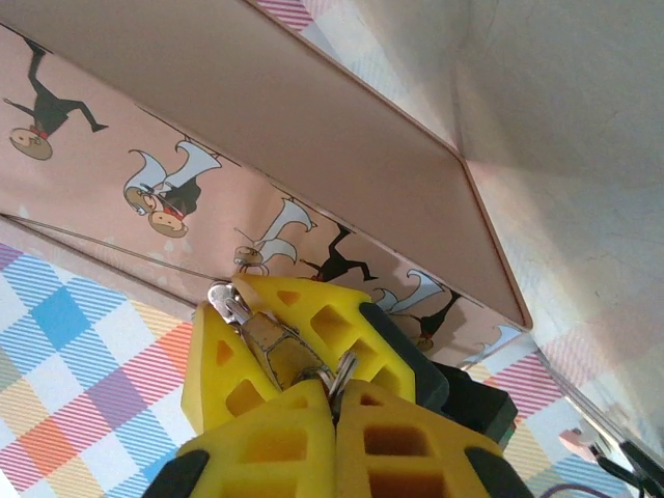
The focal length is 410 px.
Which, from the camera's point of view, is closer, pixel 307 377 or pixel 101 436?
pixel 307 377

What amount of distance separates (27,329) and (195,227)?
2.635 ft

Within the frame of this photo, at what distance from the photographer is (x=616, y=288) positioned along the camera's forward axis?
20.2cm

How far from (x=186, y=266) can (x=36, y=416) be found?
0.847m

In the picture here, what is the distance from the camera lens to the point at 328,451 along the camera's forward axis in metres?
0.062

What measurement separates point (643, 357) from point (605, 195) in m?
0.128

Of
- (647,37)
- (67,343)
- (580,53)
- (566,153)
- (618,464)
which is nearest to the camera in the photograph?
(647,37)

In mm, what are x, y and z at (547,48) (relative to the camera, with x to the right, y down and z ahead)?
(73, -67, 134)

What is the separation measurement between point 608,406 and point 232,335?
41.9 centimetres

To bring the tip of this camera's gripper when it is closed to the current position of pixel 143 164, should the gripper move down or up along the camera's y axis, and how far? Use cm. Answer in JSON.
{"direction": "up", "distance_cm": 5.9}

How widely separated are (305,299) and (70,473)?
0.895 metres

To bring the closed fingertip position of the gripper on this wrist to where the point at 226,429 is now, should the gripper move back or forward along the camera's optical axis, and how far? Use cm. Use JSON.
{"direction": "back", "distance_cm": 2.3}

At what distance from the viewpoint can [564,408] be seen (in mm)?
636

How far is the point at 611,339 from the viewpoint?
259 millimetres

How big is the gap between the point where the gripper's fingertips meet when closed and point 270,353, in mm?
20

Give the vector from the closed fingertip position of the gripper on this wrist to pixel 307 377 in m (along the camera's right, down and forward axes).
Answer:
(-0.006, -0.004, 0.006)

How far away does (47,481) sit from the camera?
0.767m

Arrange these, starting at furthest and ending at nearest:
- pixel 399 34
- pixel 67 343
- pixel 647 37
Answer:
pixel 67 343, pixel 399 34, pixel 647 37

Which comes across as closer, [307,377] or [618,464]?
[307,377]

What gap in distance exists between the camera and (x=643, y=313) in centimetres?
19.3

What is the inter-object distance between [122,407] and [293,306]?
0.757 metres

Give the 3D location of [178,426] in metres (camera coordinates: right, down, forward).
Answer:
(-0.261, 0.311, 0.714)

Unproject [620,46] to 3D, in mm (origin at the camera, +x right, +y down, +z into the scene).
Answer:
(77, -54, 106)

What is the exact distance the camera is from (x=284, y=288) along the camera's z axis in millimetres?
114

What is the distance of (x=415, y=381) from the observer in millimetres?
116

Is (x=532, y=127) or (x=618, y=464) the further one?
(x=618, y=464)

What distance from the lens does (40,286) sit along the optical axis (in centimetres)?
72.1
